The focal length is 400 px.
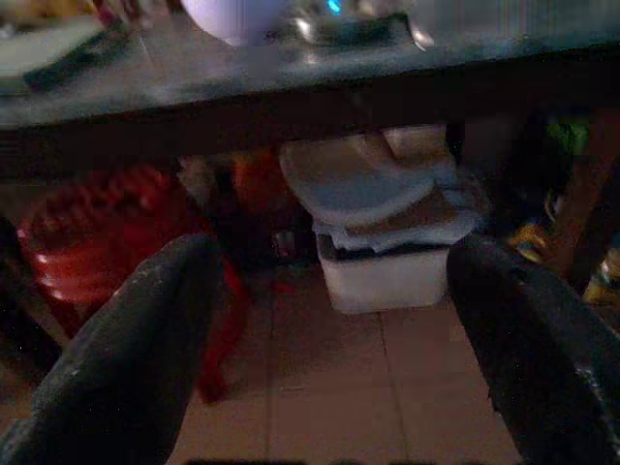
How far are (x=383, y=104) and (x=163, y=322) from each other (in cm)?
37.8

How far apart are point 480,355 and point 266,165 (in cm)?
95.9

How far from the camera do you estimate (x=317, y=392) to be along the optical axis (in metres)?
0.89

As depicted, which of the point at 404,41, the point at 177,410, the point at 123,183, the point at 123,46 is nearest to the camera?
the point at 177,410

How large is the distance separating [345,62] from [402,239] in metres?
0.56

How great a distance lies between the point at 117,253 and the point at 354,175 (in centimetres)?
55.4

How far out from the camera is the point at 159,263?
3.06 inches

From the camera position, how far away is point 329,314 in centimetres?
103.6

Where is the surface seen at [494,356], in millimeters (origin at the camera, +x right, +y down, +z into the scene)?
(37, 25, 80)

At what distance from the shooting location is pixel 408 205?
91.4 cm

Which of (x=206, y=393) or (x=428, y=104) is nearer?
(x=428, y=104)

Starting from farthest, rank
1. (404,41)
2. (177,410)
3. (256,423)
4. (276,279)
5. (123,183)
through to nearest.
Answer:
1. (276,279)
2. (256,423)
3. (123,183)
4. (404,41)
5. (177,410)

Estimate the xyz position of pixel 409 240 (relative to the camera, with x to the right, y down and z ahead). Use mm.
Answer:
(214, 19, 875)

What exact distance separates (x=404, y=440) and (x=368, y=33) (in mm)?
755

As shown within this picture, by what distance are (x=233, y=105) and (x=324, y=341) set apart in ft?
2.37

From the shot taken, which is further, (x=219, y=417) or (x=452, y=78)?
(x=219, y=417)

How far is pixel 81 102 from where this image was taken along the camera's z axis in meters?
0.39

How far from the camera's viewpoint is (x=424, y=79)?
0.39 m

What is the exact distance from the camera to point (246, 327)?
104.0 centimetres

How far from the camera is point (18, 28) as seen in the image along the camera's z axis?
0.63 meters

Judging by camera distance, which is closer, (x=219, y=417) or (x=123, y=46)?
(x=123, y=46)

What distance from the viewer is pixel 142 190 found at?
2.288 ft

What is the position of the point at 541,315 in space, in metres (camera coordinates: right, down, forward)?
(0.039, 0.014, 0.067)
